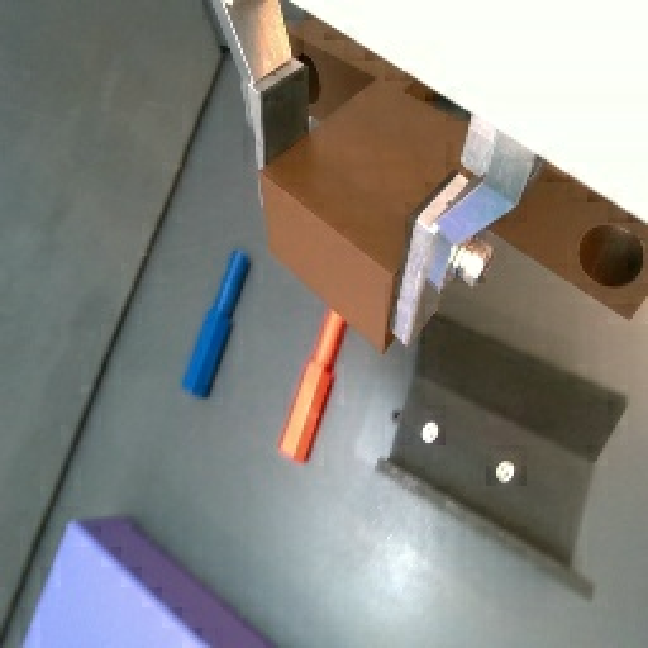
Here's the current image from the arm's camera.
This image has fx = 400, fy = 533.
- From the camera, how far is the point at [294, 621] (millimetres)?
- 286 millimetres.
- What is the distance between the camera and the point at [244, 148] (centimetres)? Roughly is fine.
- 39 centimetres.
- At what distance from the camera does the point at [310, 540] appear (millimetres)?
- 295 millimetres.
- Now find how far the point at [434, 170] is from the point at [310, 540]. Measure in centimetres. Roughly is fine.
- 22 centimetres.
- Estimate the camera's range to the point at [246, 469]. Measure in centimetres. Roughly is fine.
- 32 centimetres.
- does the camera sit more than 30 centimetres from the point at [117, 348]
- Yes.
